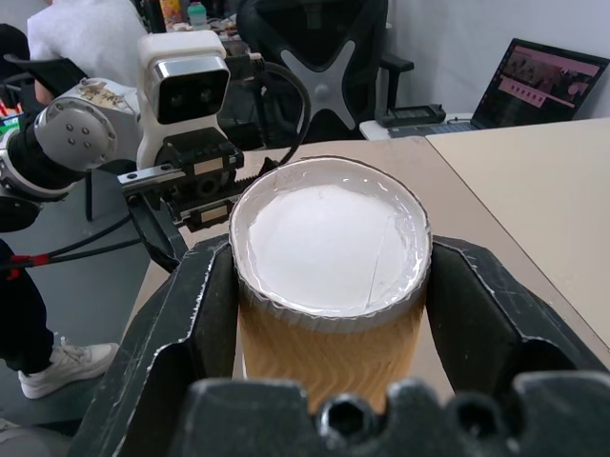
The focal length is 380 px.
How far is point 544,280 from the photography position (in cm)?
35.0

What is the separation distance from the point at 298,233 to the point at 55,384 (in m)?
1.30

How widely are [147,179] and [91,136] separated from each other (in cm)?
11.3

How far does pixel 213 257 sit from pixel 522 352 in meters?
0.06

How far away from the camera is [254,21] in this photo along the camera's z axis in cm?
109.9

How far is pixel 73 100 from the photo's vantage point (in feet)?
0.89

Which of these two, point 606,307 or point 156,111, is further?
point 606,307

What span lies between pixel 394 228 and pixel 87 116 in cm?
26.3

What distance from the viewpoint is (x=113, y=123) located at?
278 millimetres

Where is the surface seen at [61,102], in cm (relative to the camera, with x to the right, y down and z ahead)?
(-17.6, -9.3, 27.4)

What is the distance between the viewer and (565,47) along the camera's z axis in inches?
31.94

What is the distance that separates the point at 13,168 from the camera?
0.30 meters

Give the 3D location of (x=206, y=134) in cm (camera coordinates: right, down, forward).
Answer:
(-5.7, -5.7, 23.0)

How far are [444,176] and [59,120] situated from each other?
456 millimetres

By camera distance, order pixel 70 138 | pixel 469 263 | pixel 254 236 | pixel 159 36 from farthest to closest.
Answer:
pixel 70 138 > pixel 159 36 > pixel 254 236 > pixel 469 263

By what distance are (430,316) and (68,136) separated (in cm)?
29.3

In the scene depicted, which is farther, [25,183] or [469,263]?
[25,183]

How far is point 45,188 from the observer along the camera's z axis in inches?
12.48

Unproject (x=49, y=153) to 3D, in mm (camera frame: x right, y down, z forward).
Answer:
(-195, -58, 290)

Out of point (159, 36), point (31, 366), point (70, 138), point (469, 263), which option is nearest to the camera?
point (469, 263)

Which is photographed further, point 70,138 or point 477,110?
point 477,110

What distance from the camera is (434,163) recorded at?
0.56 meters

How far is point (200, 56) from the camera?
0.649 ft
